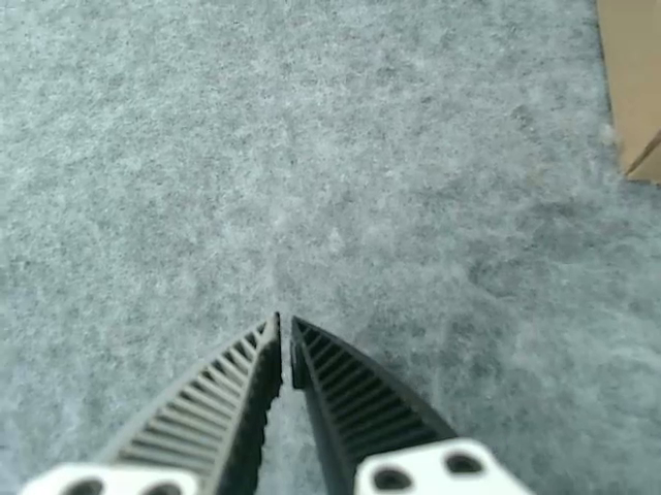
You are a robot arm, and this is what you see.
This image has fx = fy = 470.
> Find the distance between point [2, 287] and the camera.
Estimated at 189 millimetres.
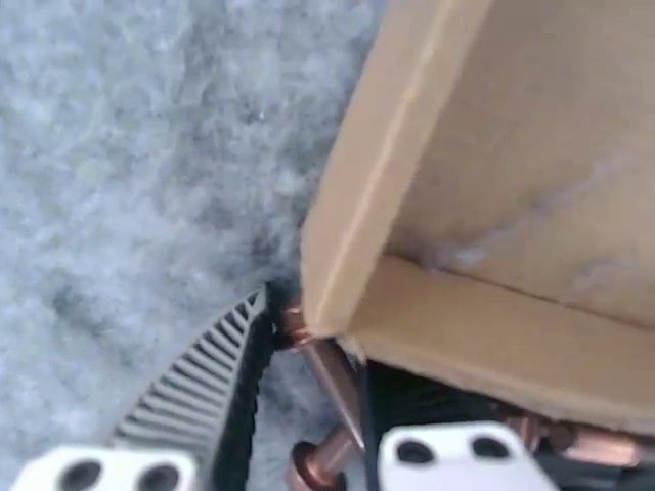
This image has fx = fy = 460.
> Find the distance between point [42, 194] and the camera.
Estimated at 104 millimetres.
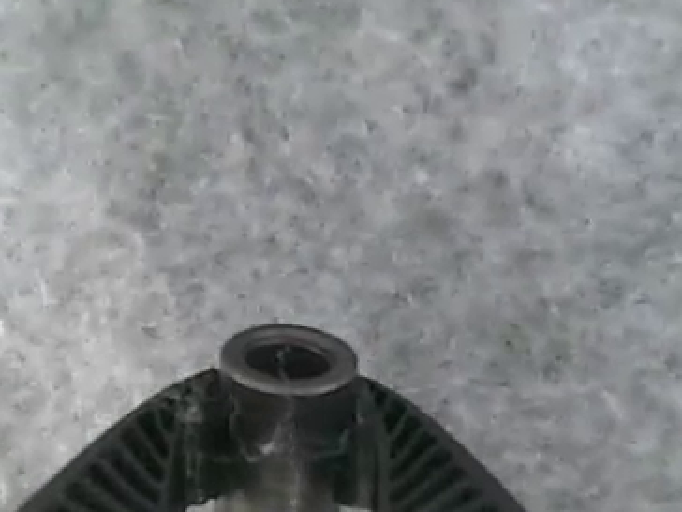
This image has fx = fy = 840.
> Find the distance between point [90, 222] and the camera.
Estimated at 142 millimetres.
